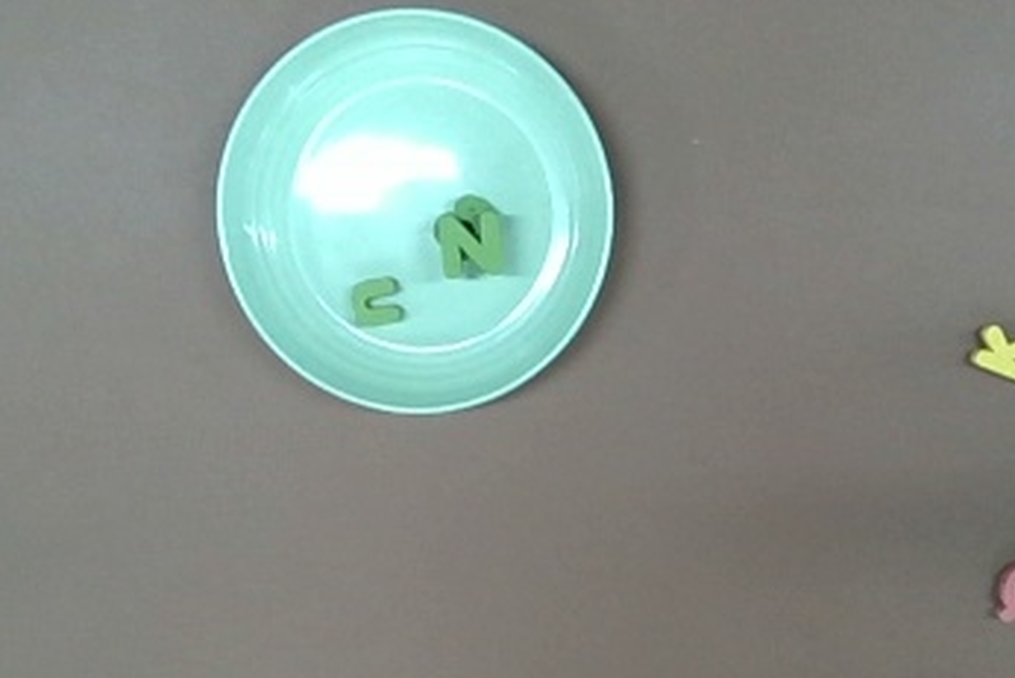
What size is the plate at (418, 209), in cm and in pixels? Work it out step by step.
Physical span: about 19.9 cm
Opposite edges: (415, 10), (415, 412)
Apparent span = 412 - 10 = 402 px
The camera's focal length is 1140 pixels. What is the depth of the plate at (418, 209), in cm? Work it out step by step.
Depth = focal length * physical span / apparent span = 1140 * 19.9 / 402 = 56.4 cm
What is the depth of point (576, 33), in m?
0.571
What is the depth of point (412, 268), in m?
0.592
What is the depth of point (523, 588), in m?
0.623
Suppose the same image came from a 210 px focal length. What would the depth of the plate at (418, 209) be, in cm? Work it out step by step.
Depth = focal length * physical span / apparent span = 210 * 19.9 / 402 = 10.4 cm
